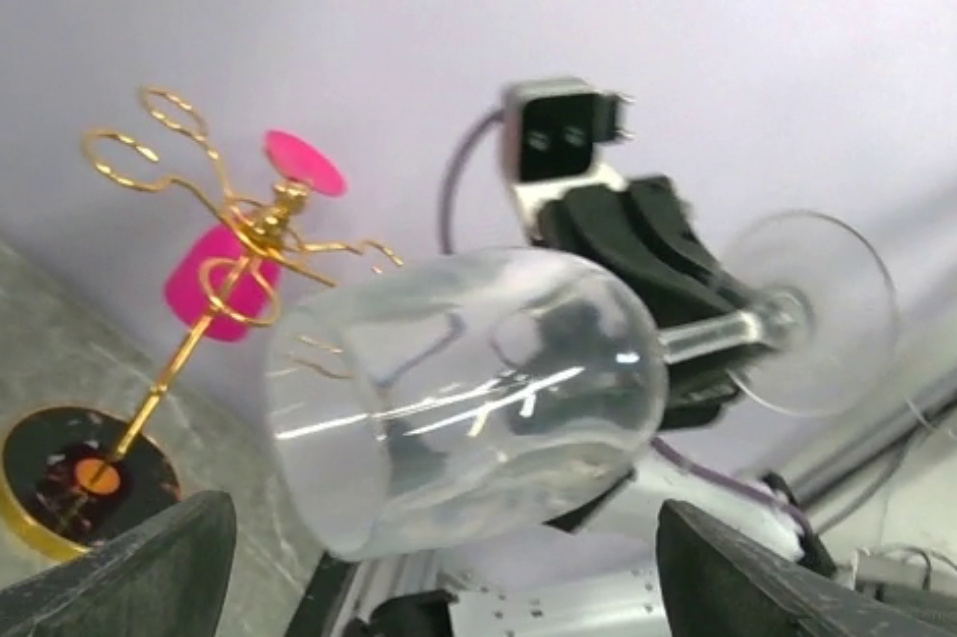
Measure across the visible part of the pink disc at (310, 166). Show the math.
Real size ≈ 7.2 cm
Edges: (265, 144), (345, 184)
Size in pixels = √((345 − 265)² + (184 − 144)²) = 89 px
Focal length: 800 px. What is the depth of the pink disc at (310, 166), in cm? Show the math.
Distance from the camera = focal length × real size / size in pixels = 800 × 7.2 / 89 = 64.7 cm
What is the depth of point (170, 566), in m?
0.13
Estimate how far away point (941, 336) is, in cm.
81.6
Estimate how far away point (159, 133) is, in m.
0.77
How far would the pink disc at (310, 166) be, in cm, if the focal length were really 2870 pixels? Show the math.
Distance from the camera = focal length × real size / size in pixels = 2870 × 7.2 / 89 = 232.2 cm
